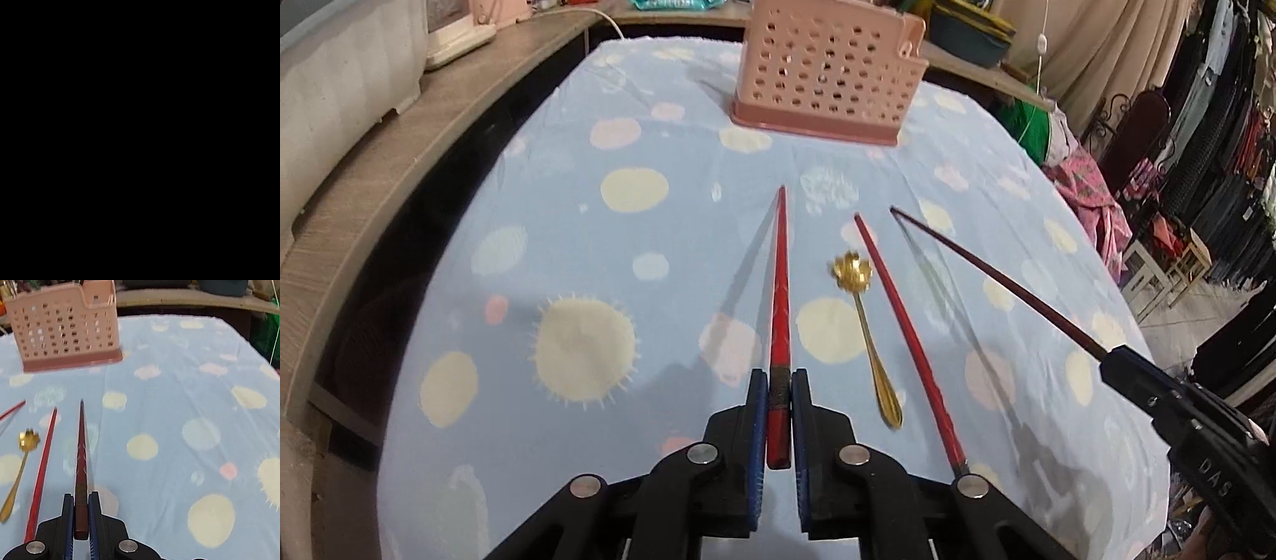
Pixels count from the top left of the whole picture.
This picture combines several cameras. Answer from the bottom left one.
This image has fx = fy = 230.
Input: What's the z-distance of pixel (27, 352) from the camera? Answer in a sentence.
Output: The distance from the camera to pixel (27, 352) is 37.4 centimeters.
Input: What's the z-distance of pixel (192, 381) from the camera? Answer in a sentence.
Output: The distance from the camera to pixel (192, 381) is 34.1 centimeters.
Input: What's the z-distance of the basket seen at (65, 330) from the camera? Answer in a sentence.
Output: The distance from the camera to the basket seen at (65, 330) is 35.7 centimeters.
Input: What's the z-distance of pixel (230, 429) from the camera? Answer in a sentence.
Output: The distance from the camera to pixel (230, 429) is 26.8 centimeters.
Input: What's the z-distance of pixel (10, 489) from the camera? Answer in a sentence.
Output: The distance from the camera to pixel (10, 489) is 20.8 centimeters.
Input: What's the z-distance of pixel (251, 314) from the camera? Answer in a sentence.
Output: The distance from the camera to pixel (251, 314) is 81.1 centimeters.
